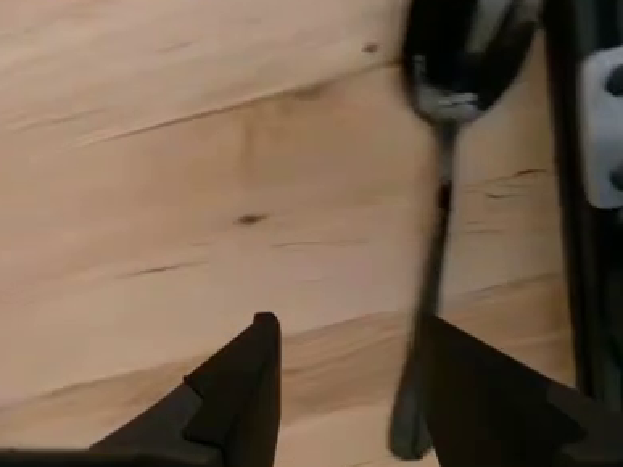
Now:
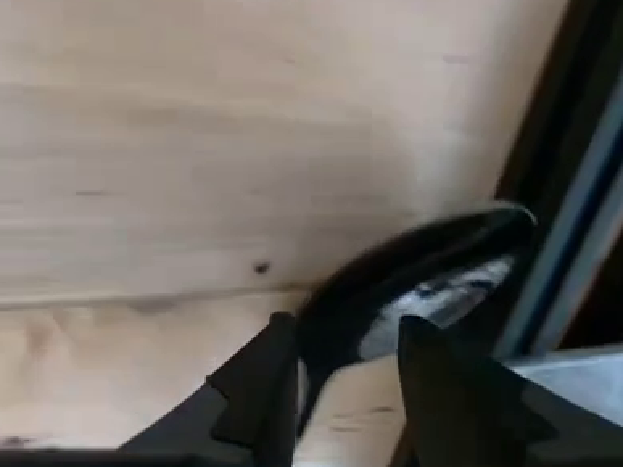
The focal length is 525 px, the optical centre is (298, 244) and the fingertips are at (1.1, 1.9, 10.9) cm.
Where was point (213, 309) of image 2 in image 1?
[346, 91]
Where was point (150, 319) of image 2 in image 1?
[310, 105]
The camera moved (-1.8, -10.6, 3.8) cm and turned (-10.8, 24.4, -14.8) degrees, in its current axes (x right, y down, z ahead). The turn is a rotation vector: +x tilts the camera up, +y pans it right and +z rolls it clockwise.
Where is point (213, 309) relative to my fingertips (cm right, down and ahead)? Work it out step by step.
Match in image 1: (346, 91)
Lens distortion: small
With the camera's turn undone = (346, 91) rotated by (10.8, -24.4, 14.8) degrees = (170, -44)
Shift in y = -44 - 309 = -353 px
Pixels from centre = -44 - 244 = -288 px
Depth = (focal length × move down - pixels from centre × move ahead) / shift = (525 × (-10.6) - (-288) × 3.8) / (-353) = (-5565 - (-1094.4)) / (-353) = -4470.6 / (-353) = 12.7 cm
Right of the camera = (x - centre x) × depth / focal length = (213 - 298) × 12.7 / 525 = -2.1 cm
Down from the camera = (y - centre y) × depth / focal length = (309 - 244) × 12.7 / 525 = 1.6 cm
Offset = (right, down, depth) - fingertips = (-2.1, 1.6, 12.7) - (1.1, 1.9, 10.9) = (-3.2, -0.3, 1.8) cm
Between the fingers? no
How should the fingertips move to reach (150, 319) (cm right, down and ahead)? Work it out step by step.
Match in image 1: (310, 105)
Lens distortion: small
With the camera's turn undone = (310, 105) rotated by (10.8, -24.4, 14.8) degrees = (125, -46)
Shift in y = -46 - 319 = -365 px
Pixels from centre = -46 - 244 = -290 px
Depth = (focal length × move down - pixels from centre × move ahead) / shift = (525 × (-10.6) - (-290) × 3.8) / (-365) = (-5565 - (-1102)) / (-365) = -4463 / (-365) = 12.2 cm
Right of the camera = (x - centre x) × depth / focal length = (150 - 298) × 12.2 / 525 = -3.4 cm
Down from the camera = (y - centre y) × depth / focal length = (319 - 244) × 12.2 / 525 = 1.7 cm
Offset = (right, down, depth) - fingertips = (-3.4, 1.7, 12.2) - (1.1, 1.9, 10.9) = (-4.5, -0.2, 1.3) cm
Between the fingers? maybe
